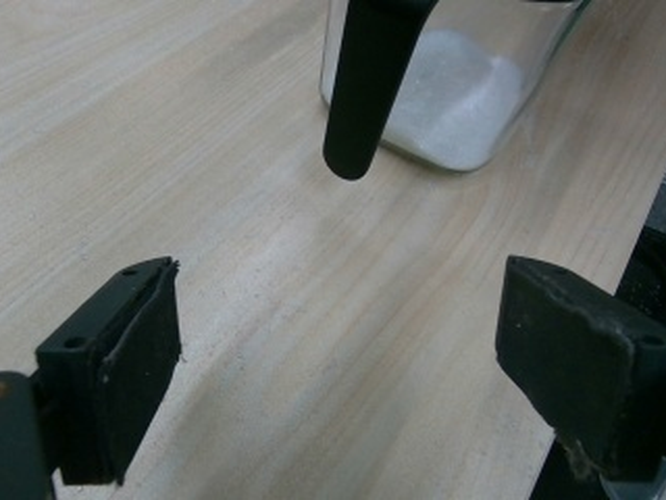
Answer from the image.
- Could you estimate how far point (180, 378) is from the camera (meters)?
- Point (180, 378) sits about 0.119 m away.
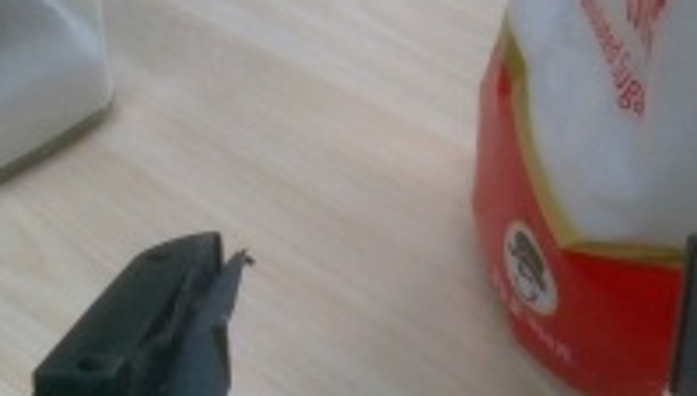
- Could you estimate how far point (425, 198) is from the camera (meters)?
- Point (425, 198) sits about 0.246 m away.
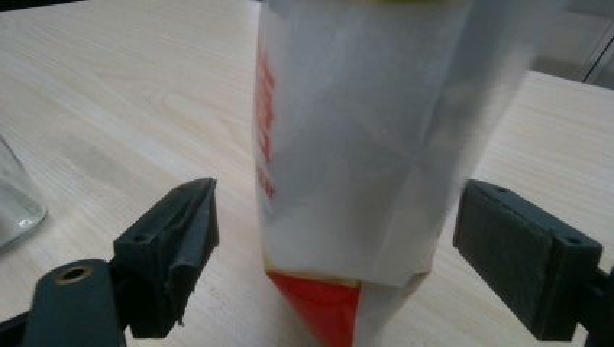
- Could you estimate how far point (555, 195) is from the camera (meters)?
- Point (555, 195) sits about 0.220 m away.
